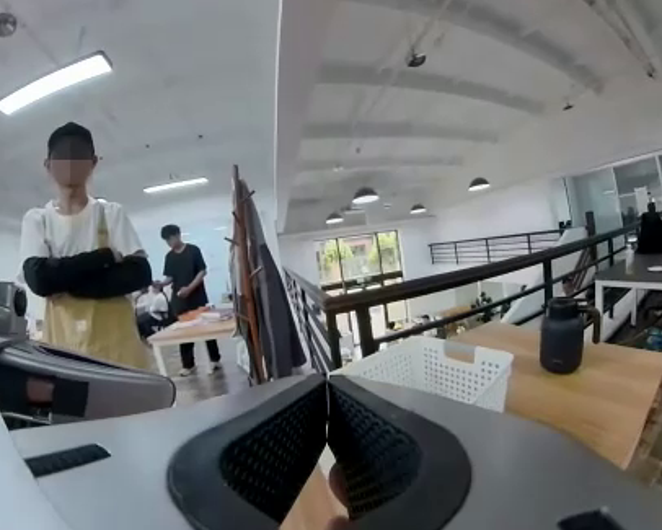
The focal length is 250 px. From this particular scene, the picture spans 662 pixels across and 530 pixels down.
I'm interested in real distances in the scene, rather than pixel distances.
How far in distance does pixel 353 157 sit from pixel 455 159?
10.228ft

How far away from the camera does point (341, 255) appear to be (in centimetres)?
689.0

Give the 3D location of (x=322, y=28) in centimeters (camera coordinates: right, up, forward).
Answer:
(-3.6, 98.7, 77.8)

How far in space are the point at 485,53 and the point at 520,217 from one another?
4268mm

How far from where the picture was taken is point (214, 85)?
103.40 inches

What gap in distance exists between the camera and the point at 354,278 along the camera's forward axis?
699.0cm

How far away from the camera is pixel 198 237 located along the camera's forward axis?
5121 mm

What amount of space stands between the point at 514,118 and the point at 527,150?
90.4 cm

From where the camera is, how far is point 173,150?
389.8cm

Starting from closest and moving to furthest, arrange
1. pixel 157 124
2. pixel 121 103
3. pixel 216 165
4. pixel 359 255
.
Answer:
pixel 121 103 < pixel 157 124 < pixel 216 165 < pixel 359 255

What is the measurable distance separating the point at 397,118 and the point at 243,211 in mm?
4245

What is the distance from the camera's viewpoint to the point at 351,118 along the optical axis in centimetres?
396.6

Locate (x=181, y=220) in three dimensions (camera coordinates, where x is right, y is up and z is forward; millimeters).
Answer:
(-3366, 969, 4992)

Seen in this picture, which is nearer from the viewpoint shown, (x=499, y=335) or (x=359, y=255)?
(x=499, y=335)

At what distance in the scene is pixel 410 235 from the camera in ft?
24.11

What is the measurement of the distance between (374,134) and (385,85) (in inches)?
47.29

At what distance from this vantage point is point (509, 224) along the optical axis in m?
5.55

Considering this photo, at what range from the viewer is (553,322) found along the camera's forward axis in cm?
57.0

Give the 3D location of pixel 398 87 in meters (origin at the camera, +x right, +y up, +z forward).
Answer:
(1.064, 2.764, 3.238)

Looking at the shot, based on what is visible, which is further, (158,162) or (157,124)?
(158,162)

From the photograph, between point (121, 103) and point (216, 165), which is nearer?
point (121, 103)

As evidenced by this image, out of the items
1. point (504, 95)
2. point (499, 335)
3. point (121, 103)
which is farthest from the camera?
point (504, 95)

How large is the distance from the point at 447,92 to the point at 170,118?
455.6 centimetres
